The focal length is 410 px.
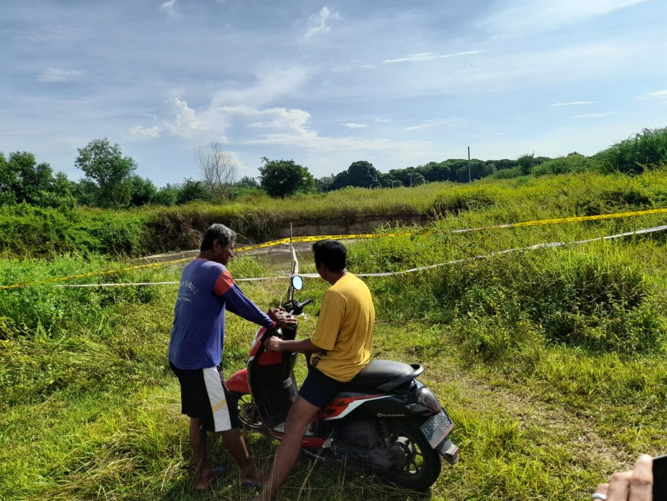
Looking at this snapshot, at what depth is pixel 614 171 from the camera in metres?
12.8

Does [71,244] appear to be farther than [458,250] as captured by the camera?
Yes

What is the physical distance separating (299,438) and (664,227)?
24.7ft

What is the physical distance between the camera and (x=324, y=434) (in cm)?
269

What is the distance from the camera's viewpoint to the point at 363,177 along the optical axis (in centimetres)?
6619

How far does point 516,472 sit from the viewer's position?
104 inches

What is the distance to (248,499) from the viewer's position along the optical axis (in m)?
2.58

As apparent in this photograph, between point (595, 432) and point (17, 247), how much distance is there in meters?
12.7

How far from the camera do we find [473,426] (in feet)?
10.2

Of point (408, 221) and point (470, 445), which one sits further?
point (408, 221)

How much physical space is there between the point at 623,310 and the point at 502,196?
8537 mm

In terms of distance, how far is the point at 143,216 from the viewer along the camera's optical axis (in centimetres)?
1509

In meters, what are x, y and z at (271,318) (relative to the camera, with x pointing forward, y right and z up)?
(2.76, -0.41, -0.45)

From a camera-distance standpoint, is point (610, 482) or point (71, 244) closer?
point (610, 482)

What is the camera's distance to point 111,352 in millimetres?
4910

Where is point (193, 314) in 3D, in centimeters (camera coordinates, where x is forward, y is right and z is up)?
(256, -87, -40)

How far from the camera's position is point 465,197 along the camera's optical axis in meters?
14.6

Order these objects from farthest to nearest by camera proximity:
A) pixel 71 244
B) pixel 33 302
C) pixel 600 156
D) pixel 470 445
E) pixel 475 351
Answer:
pixel 600 156 → pixel 71 244 → pixel 33 302 → pixel 475 351 → pixel 470 445

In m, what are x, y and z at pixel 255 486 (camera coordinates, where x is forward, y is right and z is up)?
(2.65, -0.51, -1.52)

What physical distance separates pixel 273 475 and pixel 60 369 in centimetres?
342

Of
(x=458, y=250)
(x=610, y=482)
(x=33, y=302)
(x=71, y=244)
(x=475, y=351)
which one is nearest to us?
(x=610, y=482)

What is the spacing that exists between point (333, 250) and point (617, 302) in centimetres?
427

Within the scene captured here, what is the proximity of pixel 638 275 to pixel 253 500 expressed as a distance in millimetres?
5239
